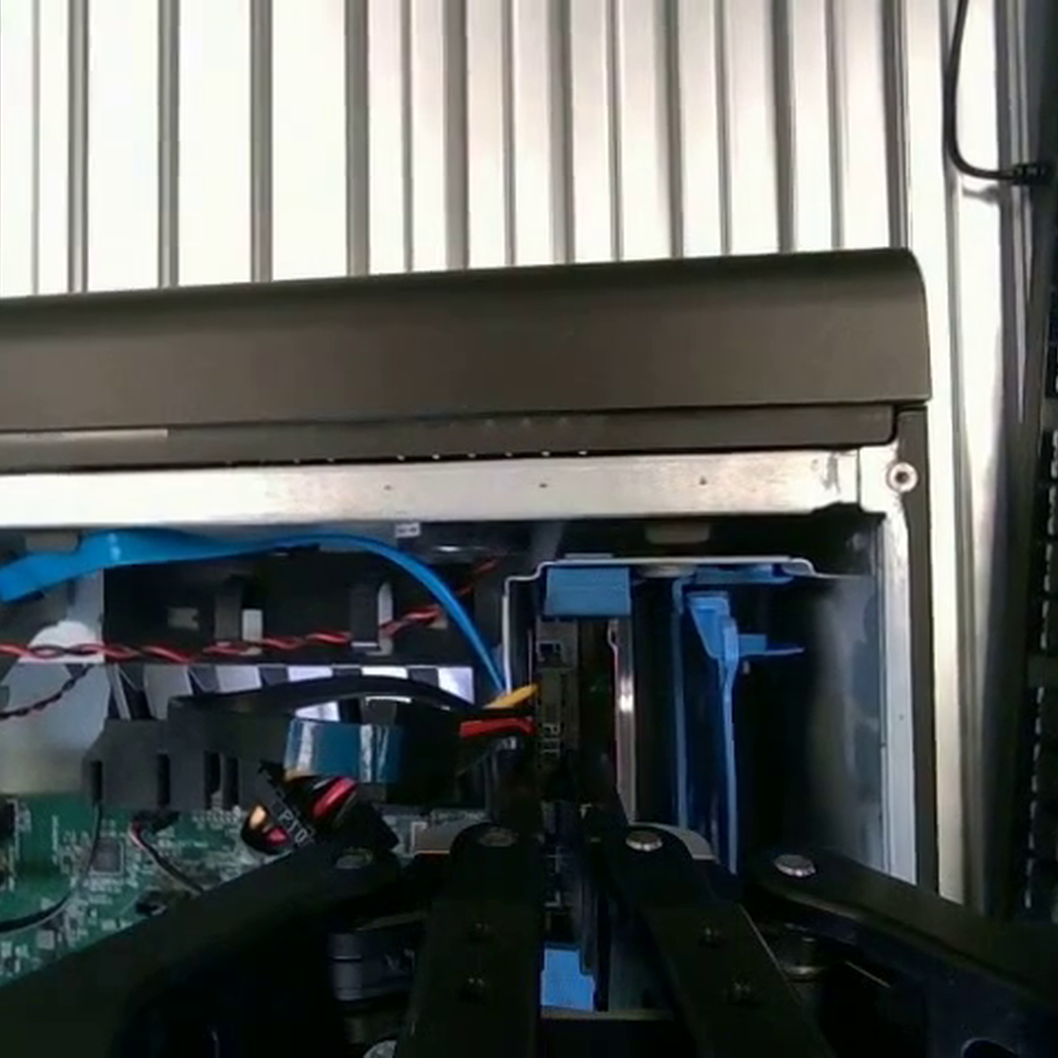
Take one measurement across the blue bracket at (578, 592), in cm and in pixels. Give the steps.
Physical span ≈ 1.6 cm
Edge pixels: (545, 592), (629, 592)
Span in the image = 629 − 545 = 84 px
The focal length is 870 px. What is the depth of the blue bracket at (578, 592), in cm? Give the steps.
Distance from the camera = focal length × physical span / span in the image = 870 × 1.6 / 84 = 16.6 cm
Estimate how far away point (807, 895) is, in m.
0.098
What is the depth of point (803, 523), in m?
0.164
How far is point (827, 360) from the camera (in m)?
0.150
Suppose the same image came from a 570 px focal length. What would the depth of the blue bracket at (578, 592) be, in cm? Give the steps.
Distance from the camera = focal length × physical span / span in the image = 570 × 1.6 / 84 = 10.9 cm
